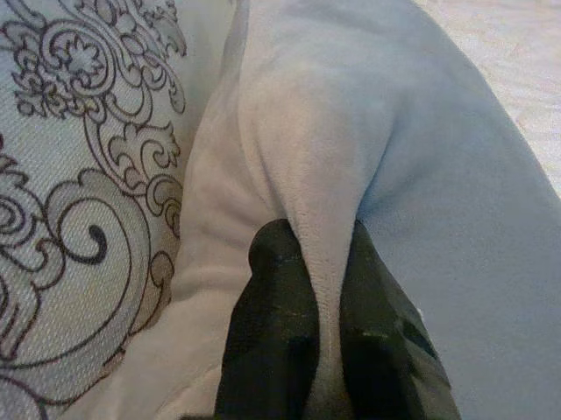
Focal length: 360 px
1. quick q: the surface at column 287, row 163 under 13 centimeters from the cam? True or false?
True.
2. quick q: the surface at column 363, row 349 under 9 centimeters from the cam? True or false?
True.
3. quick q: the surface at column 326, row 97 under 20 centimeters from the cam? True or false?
True.
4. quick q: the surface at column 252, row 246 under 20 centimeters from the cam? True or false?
True.
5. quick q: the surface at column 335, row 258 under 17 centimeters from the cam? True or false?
True.
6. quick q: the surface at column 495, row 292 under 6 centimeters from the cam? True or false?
False.
